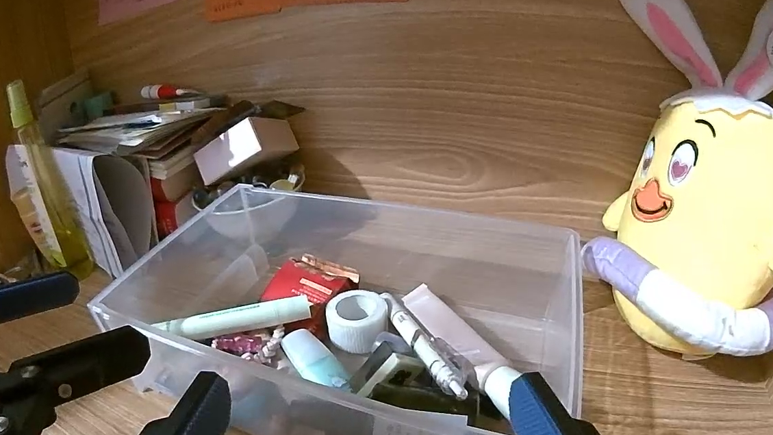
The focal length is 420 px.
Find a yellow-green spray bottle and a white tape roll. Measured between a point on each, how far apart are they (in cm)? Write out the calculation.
Yellow-green spray bottle: pixel (43, 185), depth ≈ 31.5 cm
White tape roll: pixel (355, 322), depth ≈ 25.9 cm
Offset across the image ≈ 32.5 cm
Depth offset = 31.5 - 25.9 = 5.6 cm
Distance = √(offset across the image² + depth offset²) = √(32.5² + 5.6²) = 33.0 cm
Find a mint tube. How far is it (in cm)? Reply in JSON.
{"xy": [245, 322], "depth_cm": 25.6}
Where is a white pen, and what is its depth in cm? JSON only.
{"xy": [430, 350], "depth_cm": 21.7}
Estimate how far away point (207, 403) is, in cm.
9.3
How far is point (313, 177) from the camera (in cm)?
42.2
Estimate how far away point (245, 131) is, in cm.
33.8
